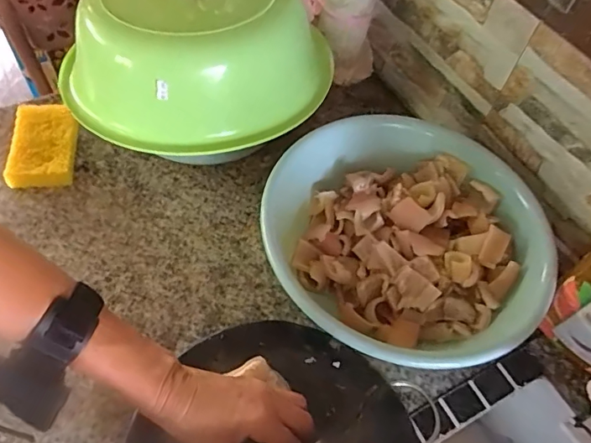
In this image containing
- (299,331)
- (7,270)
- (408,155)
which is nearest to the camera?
(7,270)

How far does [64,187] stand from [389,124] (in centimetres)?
41.0

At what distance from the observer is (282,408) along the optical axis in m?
0.391

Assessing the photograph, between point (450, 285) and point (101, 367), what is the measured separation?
35.5cm

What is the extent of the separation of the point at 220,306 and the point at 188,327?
0.041 metres

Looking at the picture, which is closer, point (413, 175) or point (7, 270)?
point (7, 270)

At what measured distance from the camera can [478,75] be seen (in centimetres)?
59.4

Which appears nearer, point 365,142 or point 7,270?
point 7,270

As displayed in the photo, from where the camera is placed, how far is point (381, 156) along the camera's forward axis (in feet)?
1.979

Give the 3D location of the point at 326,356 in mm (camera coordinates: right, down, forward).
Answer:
(31, 132, 477)

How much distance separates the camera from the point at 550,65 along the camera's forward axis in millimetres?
500

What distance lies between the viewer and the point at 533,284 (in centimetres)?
49.7

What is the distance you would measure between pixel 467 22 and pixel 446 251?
0.881 feet

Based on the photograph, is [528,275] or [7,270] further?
[528,275]

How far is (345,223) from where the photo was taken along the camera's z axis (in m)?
0.575

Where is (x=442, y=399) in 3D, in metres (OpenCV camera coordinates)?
(0.149, 0.181, 0.502)

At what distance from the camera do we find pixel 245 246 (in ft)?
1.910

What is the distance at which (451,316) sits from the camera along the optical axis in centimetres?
51.2

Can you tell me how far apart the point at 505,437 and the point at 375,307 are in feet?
0.905

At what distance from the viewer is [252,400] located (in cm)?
37.8

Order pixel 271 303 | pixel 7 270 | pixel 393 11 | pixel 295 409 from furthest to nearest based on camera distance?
1. pixel 393 11
2. pixel 271 303
3. pixel 295 409
4. pixel 7 270

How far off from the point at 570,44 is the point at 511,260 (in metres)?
0.218

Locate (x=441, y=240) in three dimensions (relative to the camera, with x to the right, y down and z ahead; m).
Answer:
(0.158, 0.021, 0.537)
